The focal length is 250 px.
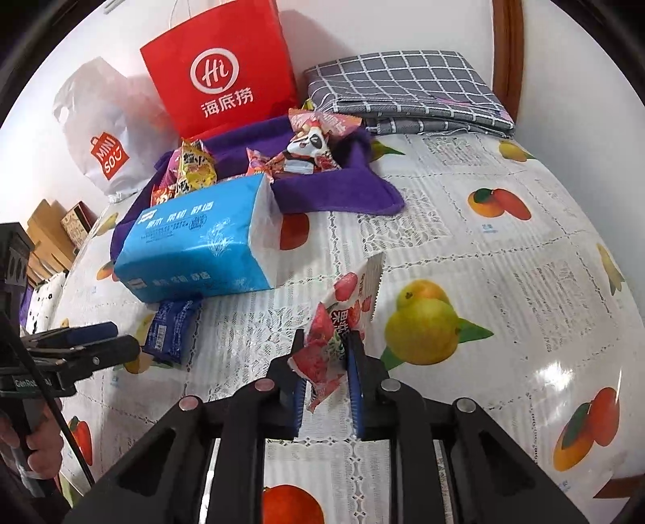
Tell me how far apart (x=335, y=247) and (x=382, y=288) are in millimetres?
55

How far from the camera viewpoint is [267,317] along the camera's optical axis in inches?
7.05

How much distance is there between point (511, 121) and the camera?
27.4 centimetres

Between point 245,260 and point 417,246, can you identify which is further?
point 417,246

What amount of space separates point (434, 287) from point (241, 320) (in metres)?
0.147

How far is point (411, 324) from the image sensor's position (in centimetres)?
15.8

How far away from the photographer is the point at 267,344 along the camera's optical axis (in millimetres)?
166

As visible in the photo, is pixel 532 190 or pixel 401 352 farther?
pixel 532 190

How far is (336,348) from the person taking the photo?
98 millimetres

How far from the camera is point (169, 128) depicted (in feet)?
1.144

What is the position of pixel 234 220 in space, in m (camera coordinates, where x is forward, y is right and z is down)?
(0.161, -0.064, -0.037)

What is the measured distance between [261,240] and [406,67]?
0.440 meters

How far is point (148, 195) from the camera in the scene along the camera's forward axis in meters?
0.301

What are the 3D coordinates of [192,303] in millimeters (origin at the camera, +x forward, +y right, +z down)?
(182, -111, 24)

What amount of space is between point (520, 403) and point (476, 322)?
0.069 metres

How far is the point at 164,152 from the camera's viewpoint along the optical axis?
36.1 centimetres
